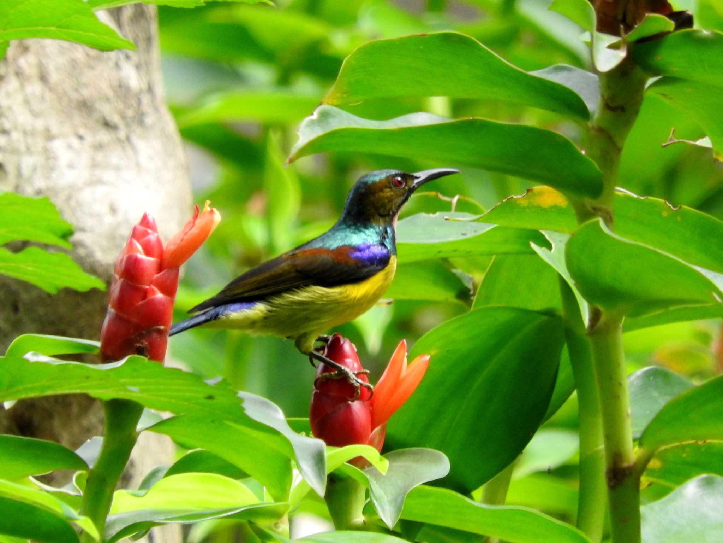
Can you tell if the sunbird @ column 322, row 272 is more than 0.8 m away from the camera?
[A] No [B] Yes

[A]

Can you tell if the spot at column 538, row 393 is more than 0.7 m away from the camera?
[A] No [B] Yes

[A]

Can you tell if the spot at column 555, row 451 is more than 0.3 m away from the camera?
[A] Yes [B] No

[A]

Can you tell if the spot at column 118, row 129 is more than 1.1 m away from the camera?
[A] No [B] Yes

[A]

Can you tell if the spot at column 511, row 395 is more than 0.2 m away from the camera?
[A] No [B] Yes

[B]

